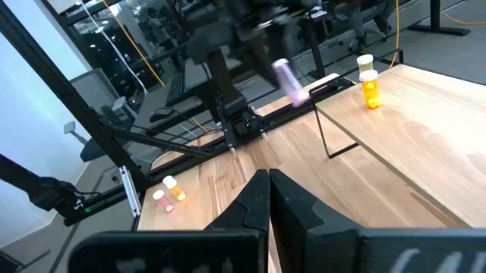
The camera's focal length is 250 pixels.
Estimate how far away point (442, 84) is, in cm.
40.0
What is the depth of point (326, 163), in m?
0.572
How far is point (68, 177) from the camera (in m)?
2.821
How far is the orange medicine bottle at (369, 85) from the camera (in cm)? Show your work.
Actual size ≈ 6.3 cm
Endpoints: (368, 70), (371, 108)
Size in pixels = sqrt((371 - 368)^2 + (108 - 70)^2) = 38 px
Depth = focal length * actual size / size in pixels = 250 * 6.3 / 38 = 41.4 cm
